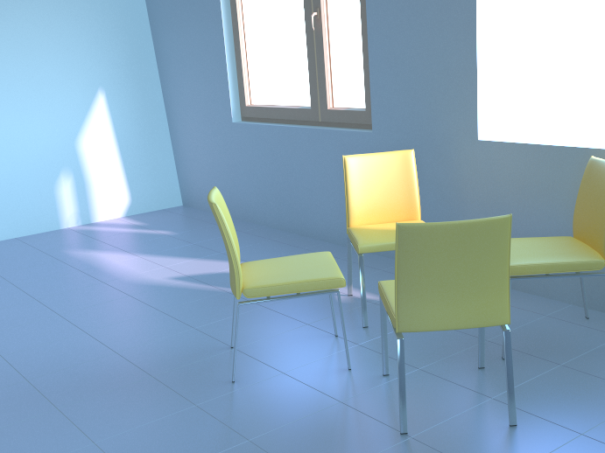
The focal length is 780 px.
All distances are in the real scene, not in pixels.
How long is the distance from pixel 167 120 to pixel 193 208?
2.46 feet

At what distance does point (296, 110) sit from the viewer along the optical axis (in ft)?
16.3

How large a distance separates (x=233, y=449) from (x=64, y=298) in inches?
79.7

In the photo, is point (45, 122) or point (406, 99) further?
point (45, 122)

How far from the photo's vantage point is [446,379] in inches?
112

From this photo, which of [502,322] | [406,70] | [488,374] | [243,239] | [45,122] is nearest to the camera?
[502,322]

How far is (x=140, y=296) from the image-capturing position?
4.08 metres

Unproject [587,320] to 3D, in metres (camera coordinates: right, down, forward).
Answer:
(1.21, 0.40, 3.30)

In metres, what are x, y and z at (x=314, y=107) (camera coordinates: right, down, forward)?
(0.08, -0.73, 4.81)

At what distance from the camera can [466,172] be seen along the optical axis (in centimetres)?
385

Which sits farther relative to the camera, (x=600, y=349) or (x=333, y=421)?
(x=600, y=349)

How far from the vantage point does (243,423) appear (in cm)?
262

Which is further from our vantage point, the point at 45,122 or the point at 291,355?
the point at 45,122

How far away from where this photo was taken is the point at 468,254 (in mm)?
2337

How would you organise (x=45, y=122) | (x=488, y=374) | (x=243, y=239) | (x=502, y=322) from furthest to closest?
1. (x=45, y=122)
2. (x=243, y=239)
3. (x=488, y=374)
4. (x=502, y=322)

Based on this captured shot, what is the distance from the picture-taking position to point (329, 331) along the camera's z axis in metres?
3.39

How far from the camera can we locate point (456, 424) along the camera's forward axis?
2505mm

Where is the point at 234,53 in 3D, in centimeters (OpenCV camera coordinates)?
(-47, -120, 544)

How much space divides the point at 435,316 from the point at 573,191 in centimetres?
130

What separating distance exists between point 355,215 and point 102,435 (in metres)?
1.61

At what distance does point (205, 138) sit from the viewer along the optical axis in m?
5.87

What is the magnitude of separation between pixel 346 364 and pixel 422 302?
0.74 meters

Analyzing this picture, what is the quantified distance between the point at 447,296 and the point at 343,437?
1.86 ft
